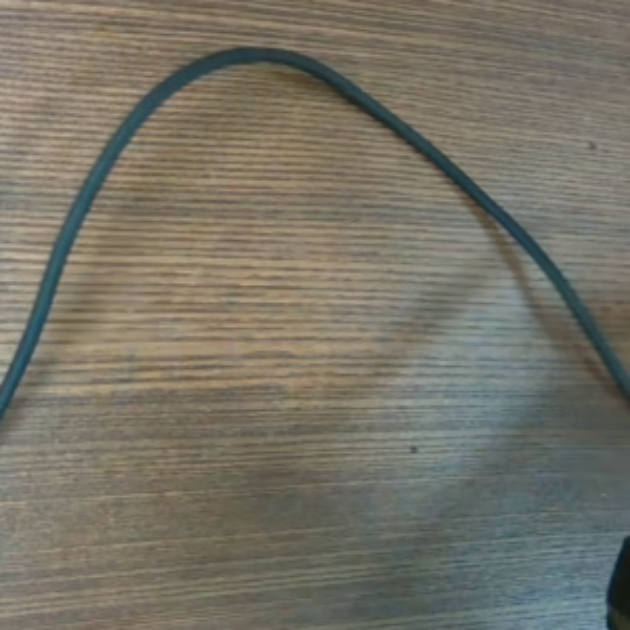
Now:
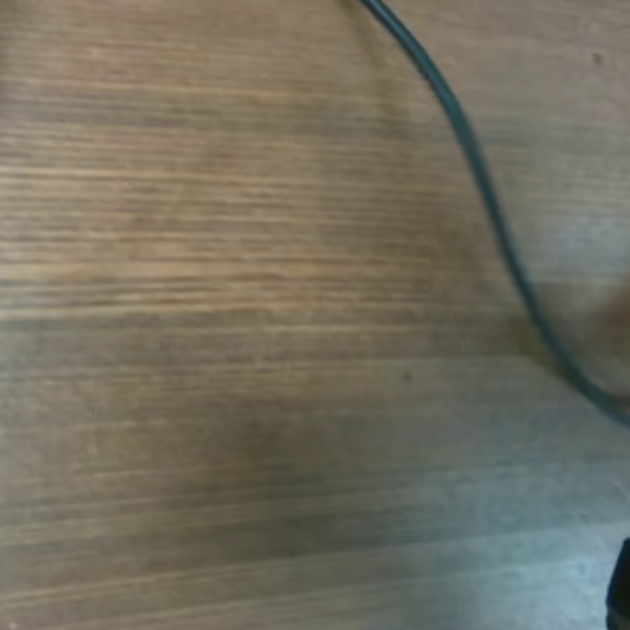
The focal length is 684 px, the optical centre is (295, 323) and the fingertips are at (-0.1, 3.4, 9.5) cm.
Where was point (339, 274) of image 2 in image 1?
[348, 351]
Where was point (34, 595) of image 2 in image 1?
out of view
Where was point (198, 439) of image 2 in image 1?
[211, 510]
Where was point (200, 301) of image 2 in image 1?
[215, 378]
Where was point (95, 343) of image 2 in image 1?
[115, 418]
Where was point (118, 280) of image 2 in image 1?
[138, 358]
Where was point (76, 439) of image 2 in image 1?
[95, 511]
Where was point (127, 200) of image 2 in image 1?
[148, 283]
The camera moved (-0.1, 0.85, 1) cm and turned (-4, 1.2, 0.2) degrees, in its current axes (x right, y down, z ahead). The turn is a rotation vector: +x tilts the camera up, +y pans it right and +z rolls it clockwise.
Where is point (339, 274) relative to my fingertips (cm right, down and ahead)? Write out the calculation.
In image 1: (348, 351)
Lens distortion: small
Corrected for the turn = (348, 351) rotated by (4, -1.2, -0.2) degrees = (334, 303)
Shift in y = 303 - 274 = 29 px
Pixels from centre = 303 - 323 = -20 px
Depth = (focal length * move down - pixels from centre * move ahead) / shift = (684 * 0.85 - (-20) * 1) / 29 = (581.4 - (-20)) / 29 = 601.4 / 29 = 20.7 cm
Right of the camera = (x - centre x) * depth / focal length = (339 - 295) * 20.7 / 684 = 1.3 cm
Down from the camera = (y - centre y) * depth / focal length = (274 - 323) * 20.7 / 684 = -1.5 cm
Offset = (right, down, depth) - fingertips = (1.3, -1.5, 20.7) - (-0.1, 3.4, 9.5) = (1.4, -4.9, 11.2) cm
Between the fingers? no
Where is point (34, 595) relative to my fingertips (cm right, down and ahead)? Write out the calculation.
In image 1: out of view, so can't triangulate
Depth by eye ≈ 19.6 cm
Right of the camera = (x - centre x) * depth / focal length = (34 - 295) * 19.6 / 684 = -7.5 cm
Down from the camera = (y - centre y) * depth / focal length = (595 - 323) * 19.6 / 684 = 7.8 cm
Offset = (right, down, depth) - fingertips = (-7.5, 7.8, 19.6) - (-0.1, 3.4, 9.5) = (-7.4, 4.4, 10.1) cm
Between the fingers? no
